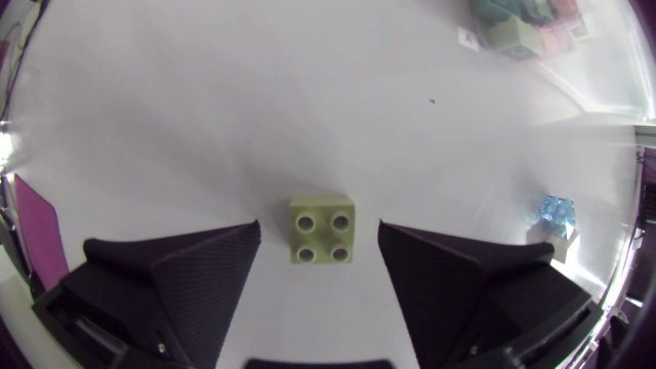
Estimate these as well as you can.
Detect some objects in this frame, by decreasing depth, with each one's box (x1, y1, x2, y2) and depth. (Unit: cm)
- white paper label: [458, 27, 479, 52], 11.9 cm
- teal toy block: [289, 197, 356, 263], 10.5 cm

